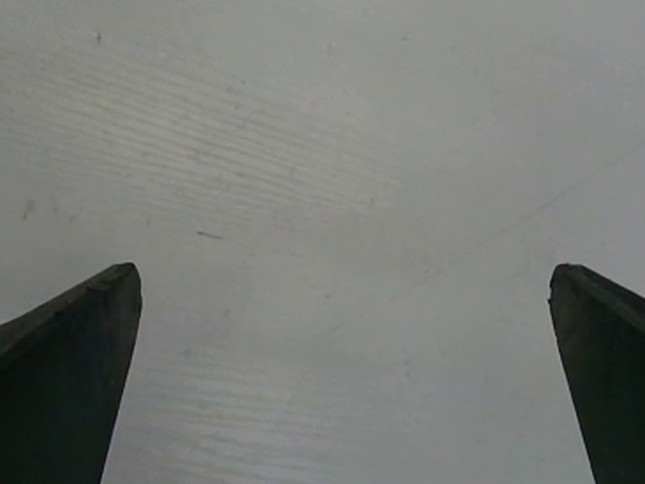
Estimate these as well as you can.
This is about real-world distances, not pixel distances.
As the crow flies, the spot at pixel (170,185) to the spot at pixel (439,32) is 4.9 in.
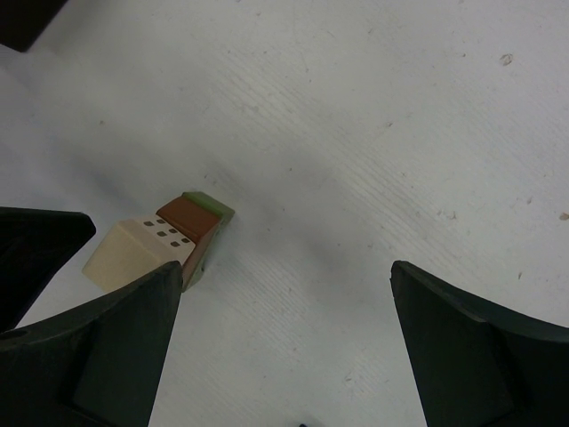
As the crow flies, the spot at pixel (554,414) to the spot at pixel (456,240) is 7.1 in.
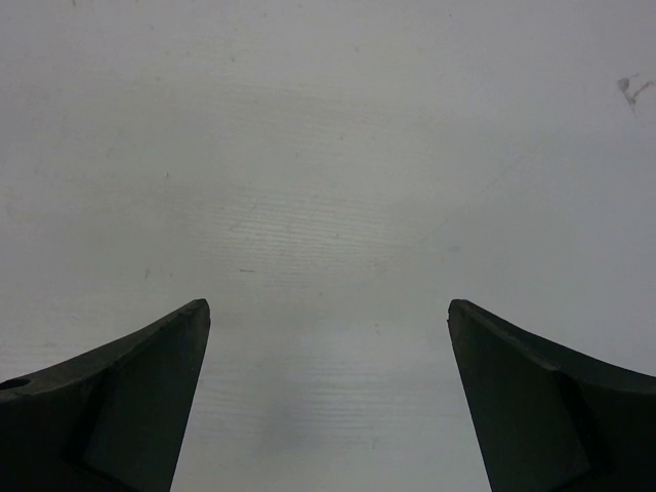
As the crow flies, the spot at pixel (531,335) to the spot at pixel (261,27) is 10.6 in.
